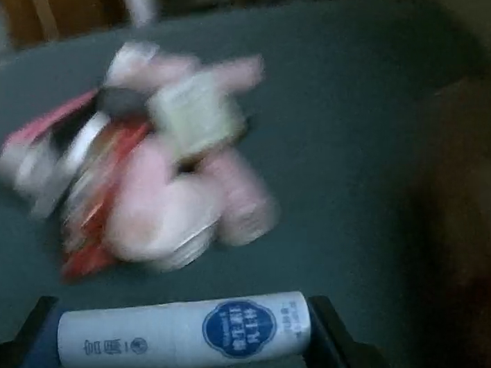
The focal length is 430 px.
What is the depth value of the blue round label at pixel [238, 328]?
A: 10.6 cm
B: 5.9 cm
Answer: A
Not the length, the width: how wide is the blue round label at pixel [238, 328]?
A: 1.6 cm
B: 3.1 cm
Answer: A
